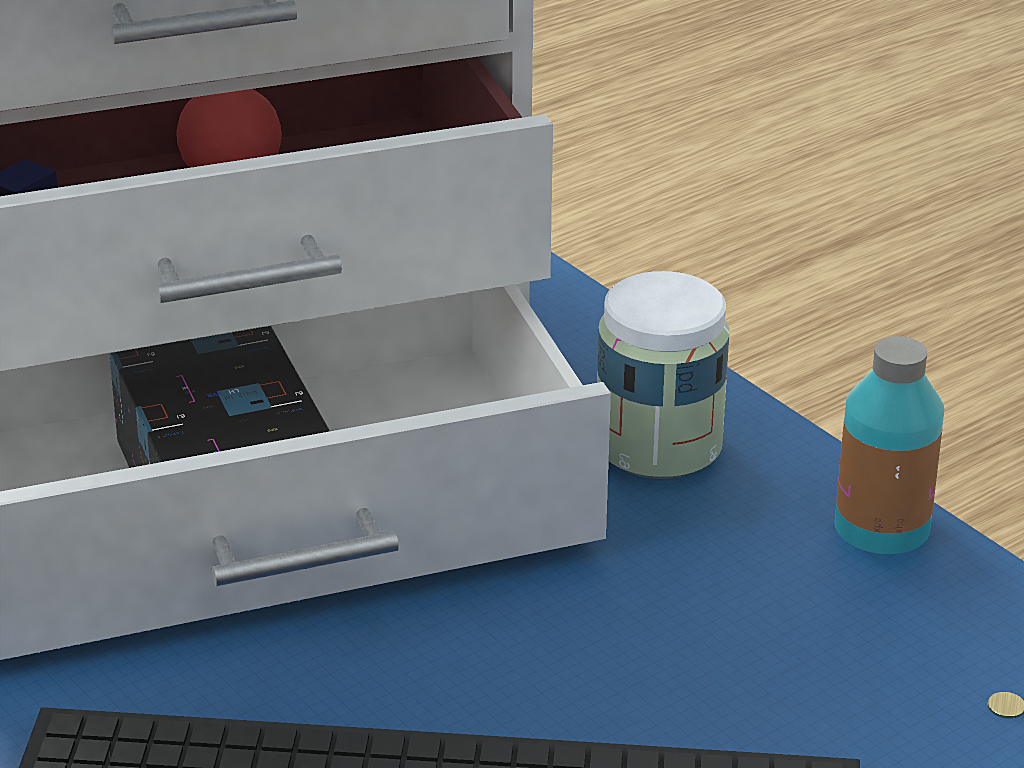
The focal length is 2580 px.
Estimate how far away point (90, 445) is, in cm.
157.5
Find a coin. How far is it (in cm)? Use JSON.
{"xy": [1006, 705], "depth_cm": 139.8}
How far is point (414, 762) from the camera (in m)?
1.33
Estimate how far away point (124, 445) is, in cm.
155.5
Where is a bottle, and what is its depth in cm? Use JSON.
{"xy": [890, 452], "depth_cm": 147.5}
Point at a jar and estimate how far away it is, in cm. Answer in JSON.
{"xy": [664, 373], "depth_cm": 152.8}
